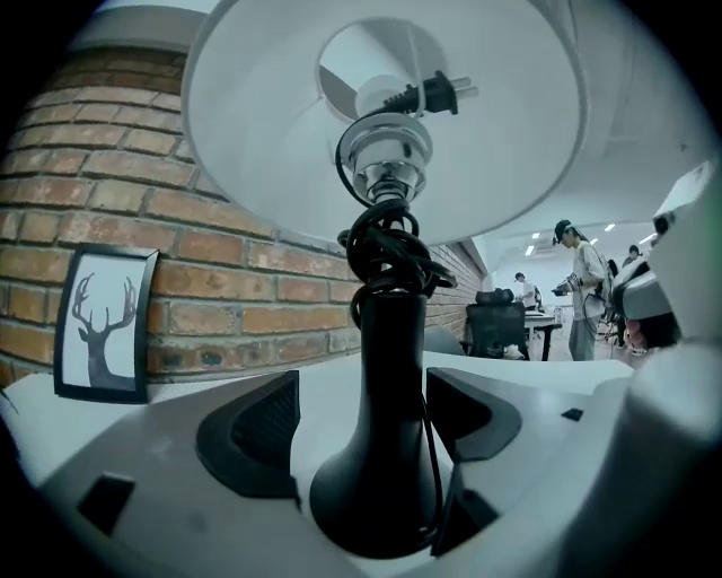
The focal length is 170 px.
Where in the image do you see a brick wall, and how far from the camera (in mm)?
<238, 238>, 249mm
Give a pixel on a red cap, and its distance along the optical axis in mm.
I can't spot any red cap.
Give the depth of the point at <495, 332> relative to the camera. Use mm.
Somewhere near 1166mm.
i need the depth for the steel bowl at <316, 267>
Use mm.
I'd need a view that shows the steel bowl, and this one doesn't.
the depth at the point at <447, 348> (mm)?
It's 665mm away.
